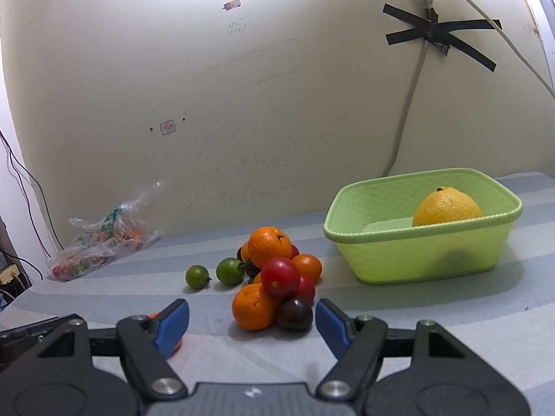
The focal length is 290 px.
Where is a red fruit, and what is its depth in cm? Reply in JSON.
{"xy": [279, 277], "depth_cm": 20.2}
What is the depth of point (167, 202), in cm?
56.8
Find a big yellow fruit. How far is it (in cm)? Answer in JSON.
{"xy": [446, 204], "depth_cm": 18.0}
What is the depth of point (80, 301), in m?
0.383
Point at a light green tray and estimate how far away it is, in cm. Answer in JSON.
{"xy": [369, 216], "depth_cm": 33.2}
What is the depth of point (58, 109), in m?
0.555
